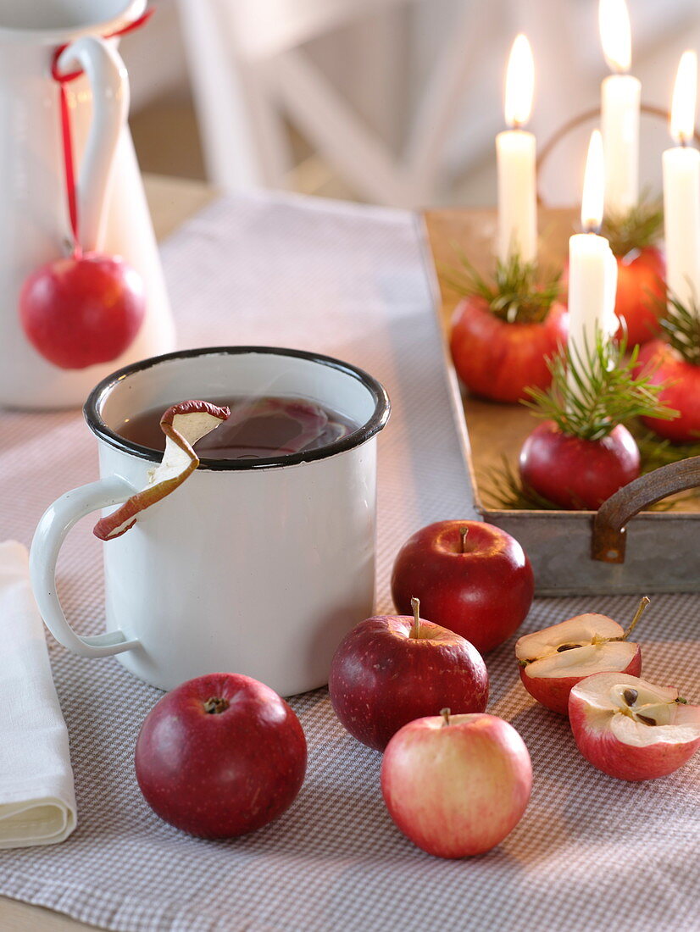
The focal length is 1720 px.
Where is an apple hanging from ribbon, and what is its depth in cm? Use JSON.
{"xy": [86, 277], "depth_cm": 78.5}
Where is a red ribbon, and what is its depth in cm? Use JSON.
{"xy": [68, 119], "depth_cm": 80.4}
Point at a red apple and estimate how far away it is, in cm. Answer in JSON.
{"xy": [221, 755], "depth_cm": 57.1}
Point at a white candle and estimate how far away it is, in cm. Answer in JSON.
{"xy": [591, 266], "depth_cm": 72.0}
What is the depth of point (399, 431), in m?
0.858
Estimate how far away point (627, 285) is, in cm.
87.8
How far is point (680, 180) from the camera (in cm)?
79.6
